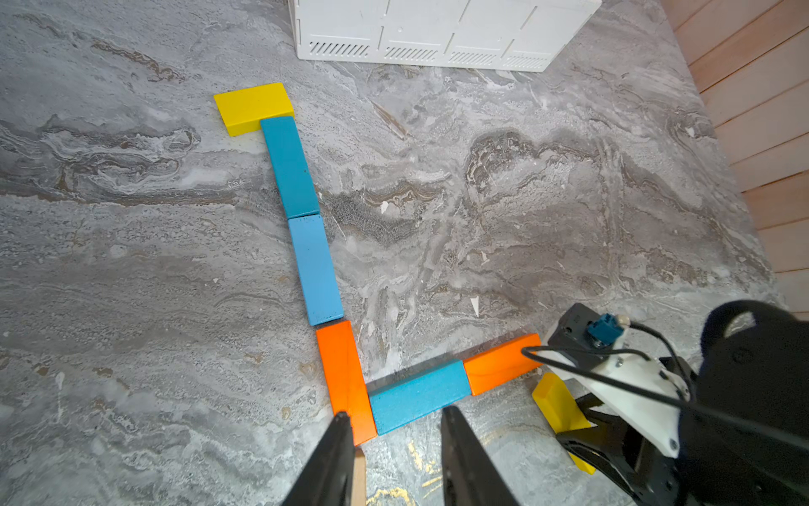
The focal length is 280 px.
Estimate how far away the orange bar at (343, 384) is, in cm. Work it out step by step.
True size ≈ 2.8 cm
Edge pixels: (328, 388), (363, 380)
Size in the image = √((363 − 328)² + (388 − 380)²) = 36 px
Distance from the camera = focal length × true size ÷ size in the image = 280 × 2.8 ÷ 36 = 21.8 cm
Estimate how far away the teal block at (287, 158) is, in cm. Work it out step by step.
True size ≈ 8.9 cm
Edge pixels: (276, 117), (304, 215)
Size in the image = √((304 − 276)² + (215 − 117)²) = 102 px
Distance from the camera = focal length × true size ÷ size in the image = 280 × 8.9 ÷ 102 = 24.4 cm
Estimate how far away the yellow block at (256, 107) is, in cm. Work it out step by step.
True size ≈ 5.8 cm
Edge pixels: (221, 116), (289, 99)
Size in the image = √((289 − 221)² + (116 − 99)²) = 70 px
Distance from the camera = focal length × true size ÷ size in the image = 280 × 5.8 ÷ 70 = 23.2 cm
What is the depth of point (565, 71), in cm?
40.0
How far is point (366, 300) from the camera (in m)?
0.257
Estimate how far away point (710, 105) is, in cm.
49.4
